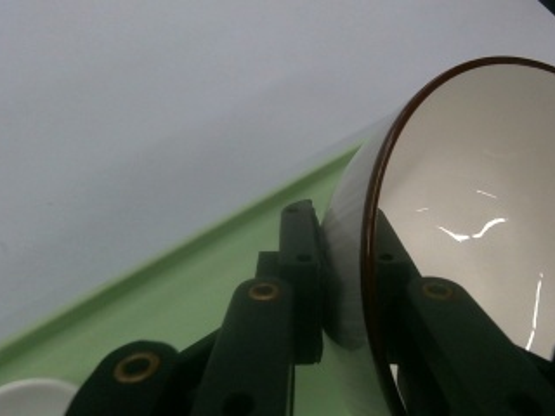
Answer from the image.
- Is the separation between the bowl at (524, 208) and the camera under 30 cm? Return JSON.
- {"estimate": true}
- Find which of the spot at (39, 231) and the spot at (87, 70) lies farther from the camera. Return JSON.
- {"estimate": "spot at (87, 70)"}
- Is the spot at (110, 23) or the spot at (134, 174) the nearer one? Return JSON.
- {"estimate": "spot at (134, 174)"}
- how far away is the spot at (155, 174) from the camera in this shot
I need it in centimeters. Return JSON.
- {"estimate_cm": 17.3}
